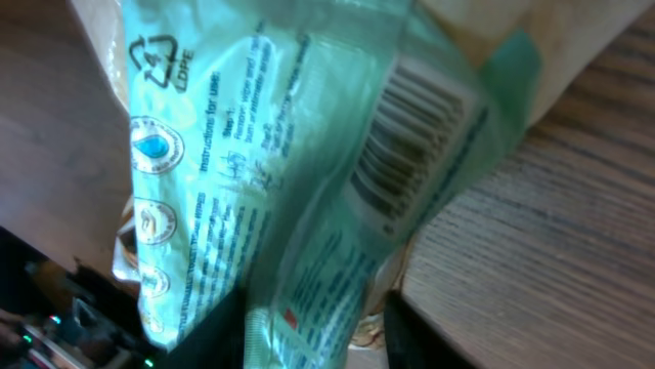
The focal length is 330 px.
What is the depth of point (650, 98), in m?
0.07
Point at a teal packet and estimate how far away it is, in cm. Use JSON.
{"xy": [319, 121], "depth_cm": 6.2}
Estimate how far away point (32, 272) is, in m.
1.51
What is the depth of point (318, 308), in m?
0.08
